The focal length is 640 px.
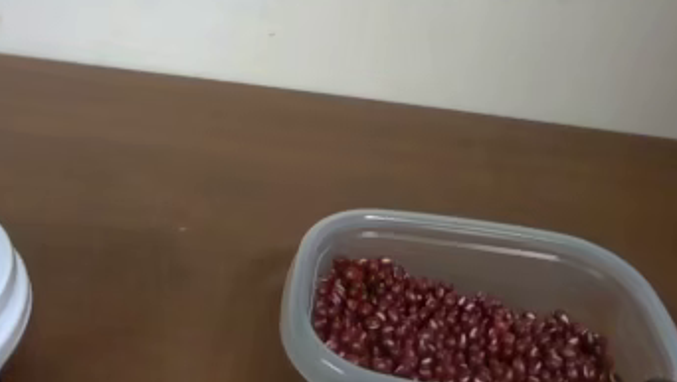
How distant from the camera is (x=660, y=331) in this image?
0.883ft

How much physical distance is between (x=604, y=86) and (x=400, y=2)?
0.209 metres

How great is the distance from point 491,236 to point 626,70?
1.192 feet

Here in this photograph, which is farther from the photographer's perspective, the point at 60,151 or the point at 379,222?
the point at 60,151

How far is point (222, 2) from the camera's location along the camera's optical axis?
588 millimetres

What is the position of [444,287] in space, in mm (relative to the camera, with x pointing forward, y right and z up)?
(321, 52, -48)

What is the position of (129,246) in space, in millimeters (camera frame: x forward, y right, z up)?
(394, -129, -34)

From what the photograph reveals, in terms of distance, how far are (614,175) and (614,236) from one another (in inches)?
3.99

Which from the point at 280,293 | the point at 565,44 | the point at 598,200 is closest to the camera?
the point at 280,293

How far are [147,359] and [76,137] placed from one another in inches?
9.60

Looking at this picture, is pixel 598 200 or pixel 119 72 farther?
pixel 119 72

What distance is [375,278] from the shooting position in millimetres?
309

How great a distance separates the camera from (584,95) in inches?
24.14

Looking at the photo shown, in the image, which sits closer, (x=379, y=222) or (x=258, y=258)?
(x=379, y=222)

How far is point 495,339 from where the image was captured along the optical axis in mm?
305

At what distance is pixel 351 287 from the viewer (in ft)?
0.985

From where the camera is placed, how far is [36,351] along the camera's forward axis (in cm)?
31.7

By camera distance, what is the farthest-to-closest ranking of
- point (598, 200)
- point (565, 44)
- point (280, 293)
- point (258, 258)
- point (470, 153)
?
1. point (565, 44)
2. point (470, 153)
3. point (598, 200)
4. point (258, 258)
5. point (280, 293)

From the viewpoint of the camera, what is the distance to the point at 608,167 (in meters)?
0.558

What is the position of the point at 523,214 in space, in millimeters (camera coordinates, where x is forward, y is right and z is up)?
(479, 137, -17)

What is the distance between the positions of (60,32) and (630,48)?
1.763 feet

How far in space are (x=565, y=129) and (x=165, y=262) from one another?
0.410 m

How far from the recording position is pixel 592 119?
0.625 m
